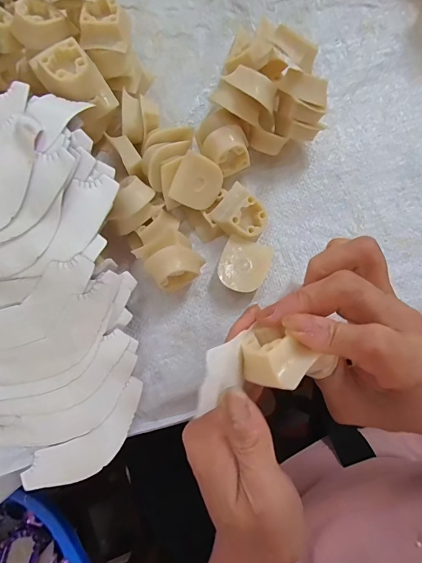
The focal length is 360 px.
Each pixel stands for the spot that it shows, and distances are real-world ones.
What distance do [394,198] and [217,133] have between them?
167 mm

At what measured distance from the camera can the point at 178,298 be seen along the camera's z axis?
303mm

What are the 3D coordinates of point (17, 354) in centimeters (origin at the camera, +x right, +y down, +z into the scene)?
(-14.2, 5.3, 26.2)

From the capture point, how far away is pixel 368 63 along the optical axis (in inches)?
13.66

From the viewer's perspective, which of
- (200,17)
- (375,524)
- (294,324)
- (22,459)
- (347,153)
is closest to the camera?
(294,324)

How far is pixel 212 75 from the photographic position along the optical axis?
348mm

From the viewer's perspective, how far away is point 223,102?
27.7 centimetres

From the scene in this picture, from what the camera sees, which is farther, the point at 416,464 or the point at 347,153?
the point at 347,153

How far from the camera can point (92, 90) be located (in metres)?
0.264

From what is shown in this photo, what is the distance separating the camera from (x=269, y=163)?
0.333 m

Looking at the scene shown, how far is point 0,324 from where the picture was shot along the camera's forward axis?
0.833 feet

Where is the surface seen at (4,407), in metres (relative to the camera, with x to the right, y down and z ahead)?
(-0.157, 0.096, 0.272)

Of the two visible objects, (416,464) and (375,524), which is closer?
(375,524)

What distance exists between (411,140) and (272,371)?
28.4cm

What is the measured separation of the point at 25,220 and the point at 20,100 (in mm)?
83

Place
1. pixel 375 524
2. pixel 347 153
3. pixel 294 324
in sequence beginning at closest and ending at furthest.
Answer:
pixel 294 324 < pixel 375 524 < pixel 347 153

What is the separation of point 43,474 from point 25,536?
0.213 metres

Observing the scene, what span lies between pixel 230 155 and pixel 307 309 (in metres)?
0.166

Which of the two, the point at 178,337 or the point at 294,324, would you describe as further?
the point at 178,337

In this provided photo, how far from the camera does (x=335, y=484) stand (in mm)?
319

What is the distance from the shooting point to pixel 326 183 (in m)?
0.325

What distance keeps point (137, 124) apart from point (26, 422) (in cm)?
25.7

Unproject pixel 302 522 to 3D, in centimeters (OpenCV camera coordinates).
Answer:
(4.3, 11.2, 16.7)
